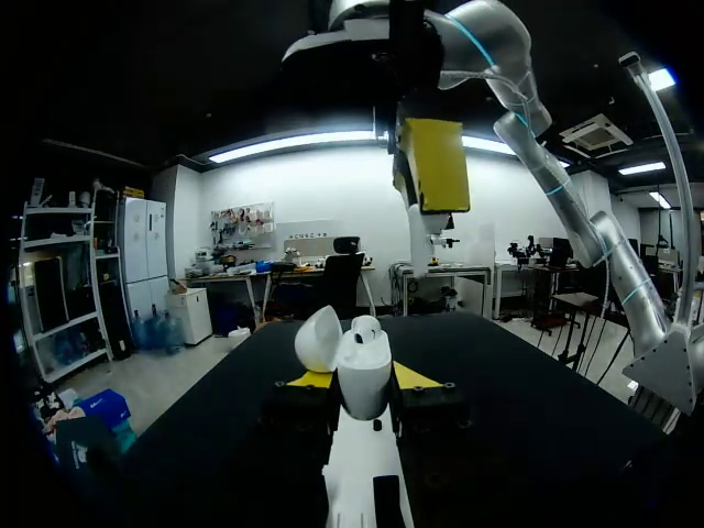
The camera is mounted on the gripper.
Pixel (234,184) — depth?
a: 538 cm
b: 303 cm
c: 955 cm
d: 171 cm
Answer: b
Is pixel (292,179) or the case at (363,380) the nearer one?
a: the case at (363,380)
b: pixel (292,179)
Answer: a
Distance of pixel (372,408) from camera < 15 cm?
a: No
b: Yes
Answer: b
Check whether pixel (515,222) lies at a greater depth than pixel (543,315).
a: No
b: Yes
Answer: b
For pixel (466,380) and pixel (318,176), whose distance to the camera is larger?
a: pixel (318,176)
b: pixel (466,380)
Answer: a
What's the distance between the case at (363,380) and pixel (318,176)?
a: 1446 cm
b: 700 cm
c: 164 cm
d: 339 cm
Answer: d
